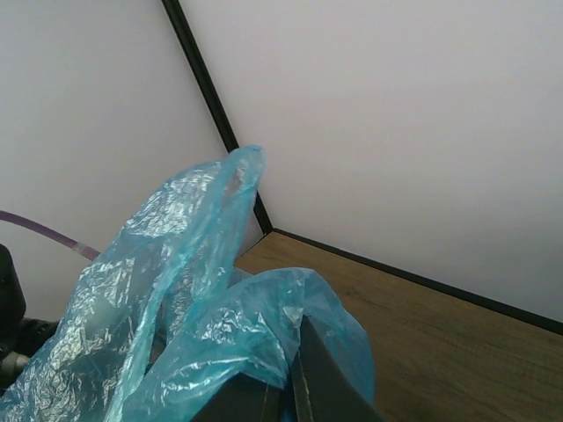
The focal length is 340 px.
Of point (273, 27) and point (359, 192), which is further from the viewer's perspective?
point (359, 192)

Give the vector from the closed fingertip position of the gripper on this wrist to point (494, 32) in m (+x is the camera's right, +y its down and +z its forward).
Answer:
(0.260, -0.251, 0.318)

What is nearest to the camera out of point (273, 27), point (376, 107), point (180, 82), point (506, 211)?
point (506, 211)

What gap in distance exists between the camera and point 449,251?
2.160 feet

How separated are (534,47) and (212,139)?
0.759 metres

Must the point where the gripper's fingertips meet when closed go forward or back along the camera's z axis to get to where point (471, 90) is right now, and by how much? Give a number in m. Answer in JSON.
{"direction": "forward", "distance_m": 0.373}

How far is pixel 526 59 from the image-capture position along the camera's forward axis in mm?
406

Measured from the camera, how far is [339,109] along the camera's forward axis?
0.652 metres

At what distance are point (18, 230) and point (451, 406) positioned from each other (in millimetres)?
867

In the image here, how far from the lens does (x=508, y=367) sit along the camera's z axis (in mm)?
523

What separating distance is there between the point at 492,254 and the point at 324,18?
0.495 meters

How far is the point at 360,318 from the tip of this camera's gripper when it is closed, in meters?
0.646

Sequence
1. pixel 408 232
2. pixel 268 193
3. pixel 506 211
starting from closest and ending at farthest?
pixel 506 211
pixel 408 232
pixel 268 193

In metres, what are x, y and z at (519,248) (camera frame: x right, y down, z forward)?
(0.387, 0.061, 0.549)

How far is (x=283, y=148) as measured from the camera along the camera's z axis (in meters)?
0.850

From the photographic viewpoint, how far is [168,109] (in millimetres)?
877

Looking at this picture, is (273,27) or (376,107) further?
(273,27)

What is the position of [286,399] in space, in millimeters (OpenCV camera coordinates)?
(1, 36, 65)

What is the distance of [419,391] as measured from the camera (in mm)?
536

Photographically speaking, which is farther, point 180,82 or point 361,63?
point 180,82

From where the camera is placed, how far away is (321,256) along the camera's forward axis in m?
0.901

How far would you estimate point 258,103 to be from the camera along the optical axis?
822 millimetres

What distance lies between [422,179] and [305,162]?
291 millimetres

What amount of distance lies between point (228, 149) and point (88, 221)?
1.360ft

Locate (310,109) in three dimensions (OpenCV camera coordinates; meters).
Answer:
(0.063, -0.210, 0.709)

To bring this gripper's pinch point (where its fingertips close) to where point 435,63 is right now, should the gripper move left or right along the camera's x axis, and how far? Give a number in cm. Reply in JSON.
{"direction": "right", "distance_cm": 21.8}
